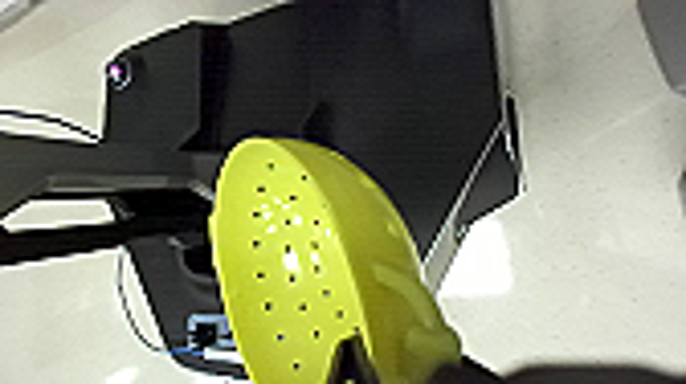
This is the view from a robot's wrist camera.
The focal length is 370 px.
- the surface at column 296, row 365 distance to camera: 19.2 cm
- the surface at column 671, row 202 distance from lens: 58.7 cm
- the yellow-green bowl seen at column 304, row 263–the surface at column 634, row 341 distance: 67.6 cm
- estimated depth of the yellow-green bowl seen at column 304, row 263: 20.1 cm
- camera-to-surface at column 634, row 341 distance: 60.5 cm
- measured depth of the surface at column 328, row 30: 48.7 cm
